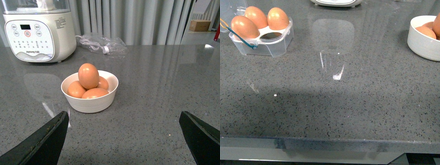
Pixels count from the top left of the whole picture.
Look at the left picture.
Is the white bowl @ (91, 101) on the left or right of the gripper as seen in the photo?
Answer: left
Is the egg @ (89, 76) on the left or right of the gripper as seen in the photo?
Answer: left
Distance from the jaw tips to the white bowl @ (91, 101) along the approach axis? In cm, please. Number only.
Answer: 11.7
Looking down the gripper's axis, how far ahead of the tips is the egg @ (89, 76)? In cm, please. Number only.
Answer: 15.8
